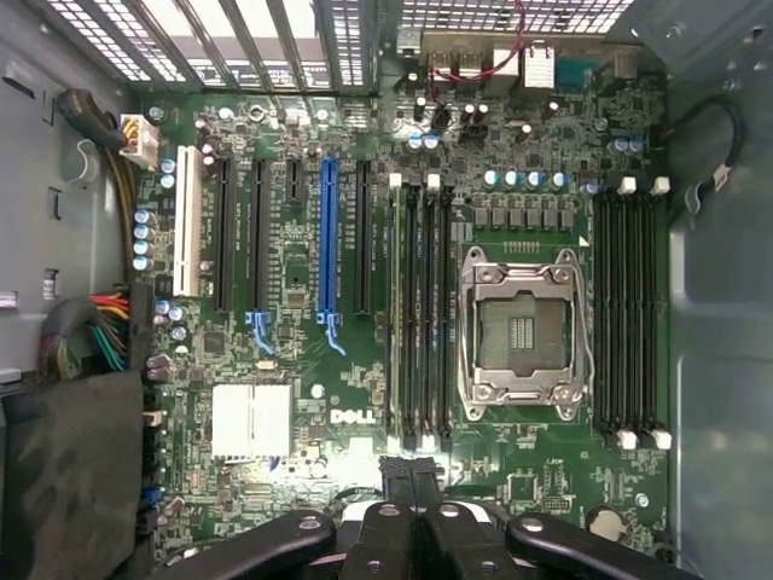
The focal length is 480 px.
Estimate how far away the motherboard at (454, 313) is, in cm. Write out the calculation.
Real span: about 30.9 cm
Opposite edges: (154, 318), (666, 311)
Span in the image = sqrt((666 - 154)^2 + (318 - 311)^2) = 512 px
Distance from the camera = focal length * real span / span in the image = 480 * 30.9 / 512 = 29.0 cm
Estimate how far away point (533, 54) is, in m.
0.266
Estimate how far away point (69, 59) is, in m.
0.235
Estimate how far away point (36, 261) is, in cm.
21.6
